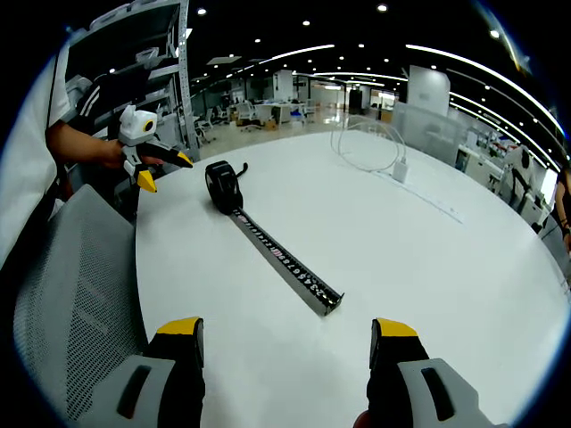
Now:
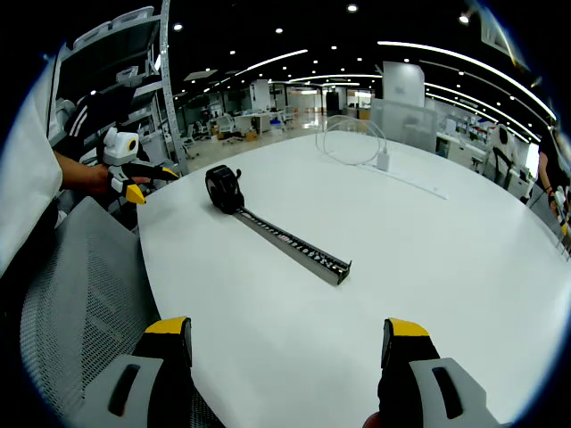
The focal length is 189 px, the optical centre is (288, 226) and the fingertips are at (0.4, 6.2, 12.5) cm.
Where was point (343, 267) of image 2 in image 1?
[334, 298]
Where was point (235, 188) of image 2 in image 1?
[233, 188]
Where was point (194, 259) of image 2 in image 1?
[182, 261]
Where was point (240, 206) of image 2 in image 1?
[238, 207]
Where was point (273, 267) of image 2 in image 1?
[260, 285]
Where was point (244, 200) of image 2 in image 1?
[242, 200]
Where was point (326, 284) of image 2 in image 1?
[312, 313]
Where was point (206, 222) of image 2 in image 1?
[201, 220]
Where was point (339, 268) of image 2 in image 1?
[329, 299]
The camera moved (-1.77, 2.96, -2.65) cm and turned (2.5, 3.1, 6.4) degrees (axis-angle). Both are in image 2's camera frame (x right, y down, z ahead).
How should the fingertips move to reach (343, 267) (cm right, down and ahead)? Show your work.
Match in image 1: (334, 298)
Lens distortion: small
Without the rotation = (334, 298) rotated by (-2.5, -3.1, -6.4) degrees = (332, 302)
Shift in y = 302 - 267 = 35 px
Pixels from centre = 302 - 226 = 76 px
Depth = (focal length * move down - pixels from centre * move ahead) / shift = (189 * 2.96 - 76 * (-2.65)) / 35 = (559.44 - (-201.4)) / 35 = 760.84 / 35 = 21.7 cm
Right of the camera ≈ 6.6 cm
Down from the camera ≈ 5.0 cm
Offset = (right, down, depth) - fingertips = (6.6, 5.0, 21.7) - (0.4, 6.2, 12.5) = (6.2, -1.2, 9.2) cm
Between the fingers? no
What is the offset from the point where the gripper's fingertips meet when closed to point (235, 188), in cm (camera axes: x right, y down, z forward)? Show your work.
Match in image 1: (233, 188)
Lens distortion: small
Without the rotation = (233, 188) rotated by (-2.5, -3.1, -6.4) degrees = (219, 203)
Shift in x = 219 - 235 = -16 px
Pixels from centre = 219 - 288 = -69 px
Depth = (focal length * move right - pixels from centre * move ahead) / shift = (189 * (-1.77) - (-69) * (-2.65)) / (-16) = (-334.53 - 182.85) / (-16) = -517.38 / (-16) = 32.3 cm
Right of the camera ≈ -9.6 cm
Down from the camera ≈ -6.7 cm
Offset = (right, down, depth) - fingertips = (-9.6, -6.7, 32.3) - (0.4, 6.2, 12.5) = (-10.0, -12.9, 19.8) cm
Between the fingers? no
